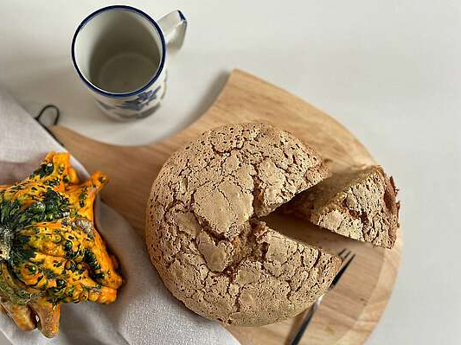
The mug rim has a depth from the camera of 678 mm.
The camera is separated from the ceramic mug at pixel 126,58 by 725 mm.
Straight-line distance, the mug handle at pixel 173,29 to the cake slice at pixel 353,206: 224 mm.
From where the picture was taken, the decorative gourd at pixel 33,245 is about 571 mm away.
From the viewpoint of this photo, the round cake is 592 mm away.
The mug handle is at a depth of 658 mm.
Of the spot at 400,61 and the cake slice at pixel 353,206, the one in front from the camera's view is the cake slice at pixel 353,206.
